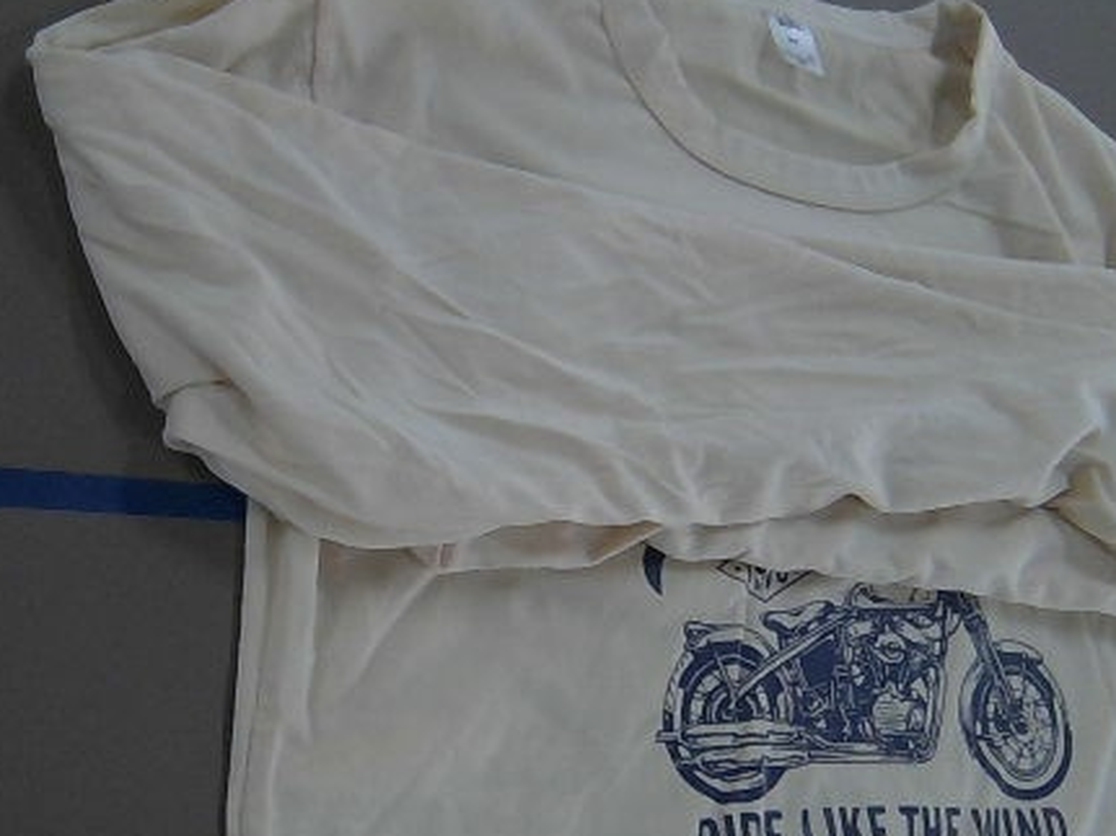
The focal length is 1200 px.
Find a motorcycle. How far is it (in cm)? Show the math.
Position in the image: (837, 682)
Edges: (862, 586), (863, 759)
Size in the image = sqrt((863 - 862)**2 + (759 - 586)**2) = 173 px
True size ~ 5.8 cm
Distance = focal length * true size / size in the image = 1200 * 5.8 / 173 = 40.2 cm
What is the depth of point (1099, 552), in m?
0.442
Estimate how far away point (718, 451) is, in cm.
38.1
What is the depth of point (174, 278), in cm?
32.7
